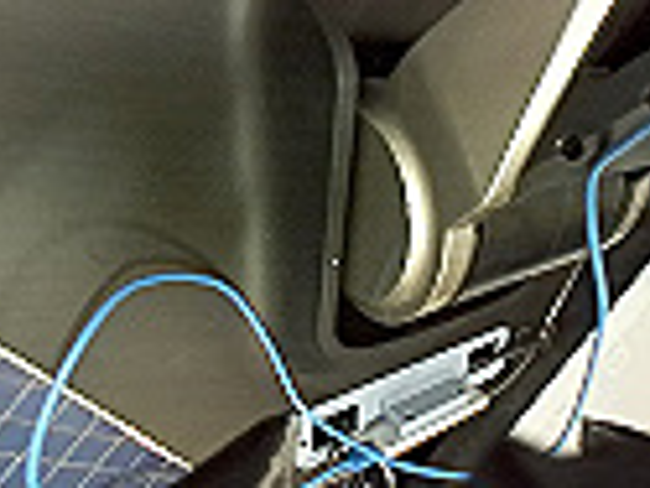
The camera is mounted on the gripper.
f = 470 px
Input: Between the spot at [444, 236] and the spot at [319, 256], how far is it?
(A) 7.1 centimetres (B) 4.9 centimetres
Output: (A) 7.1 centimetres
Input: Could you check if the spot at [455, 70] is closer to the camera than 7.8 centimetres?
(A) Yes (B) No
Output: (B) No
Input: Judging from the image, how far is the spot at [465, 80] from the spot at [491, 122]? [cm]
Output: 2.0 centimetres
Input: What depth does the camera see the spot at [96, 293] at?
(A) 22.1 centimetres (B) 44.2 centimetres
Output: (A) 22.1 centimetres
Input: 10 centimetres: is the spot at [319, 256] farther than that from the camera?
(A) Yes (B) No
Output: (A) Yes
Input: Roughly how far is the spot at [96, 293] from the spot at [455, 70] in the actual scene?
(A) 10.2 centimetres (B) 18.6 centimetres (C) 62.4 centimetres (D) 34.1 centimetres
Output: (B) 18.6 centimetres
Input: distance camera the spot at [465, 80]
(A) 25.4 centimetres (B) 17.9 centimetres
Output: (B) 17.9 centimetres
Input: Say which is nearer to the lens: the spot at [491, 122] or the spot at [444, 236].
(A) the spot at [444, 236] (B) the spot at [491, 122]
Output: (B) the spot at [491, 122]
